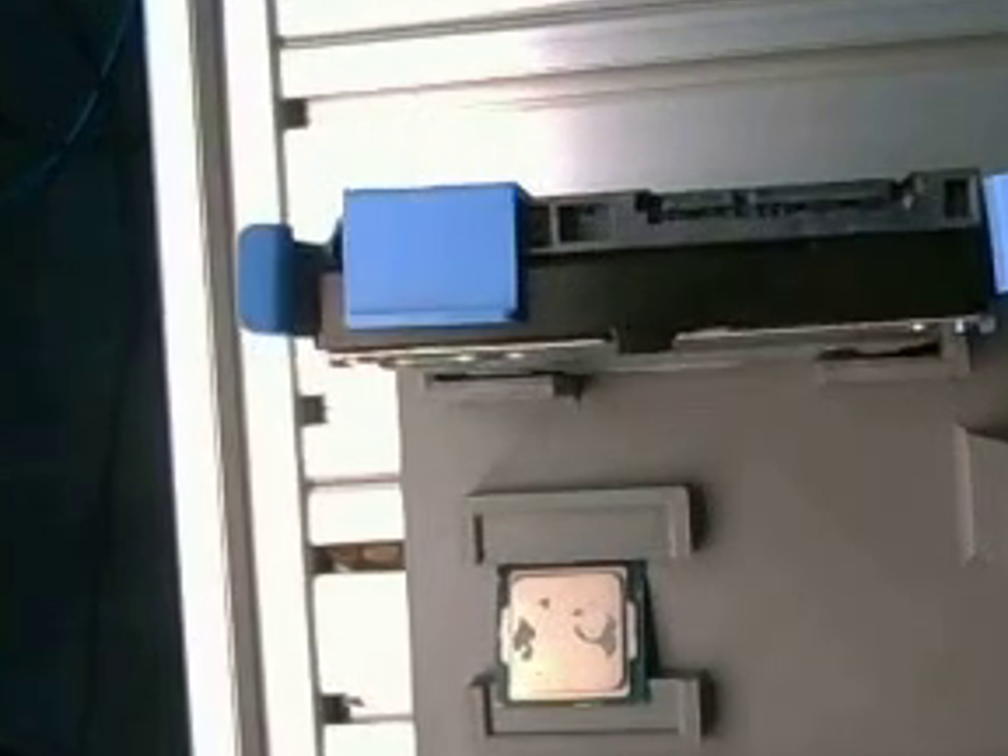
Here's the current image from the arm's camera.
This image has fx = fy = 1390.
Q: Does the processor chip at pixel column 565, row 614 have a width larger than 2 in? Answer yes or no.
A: no
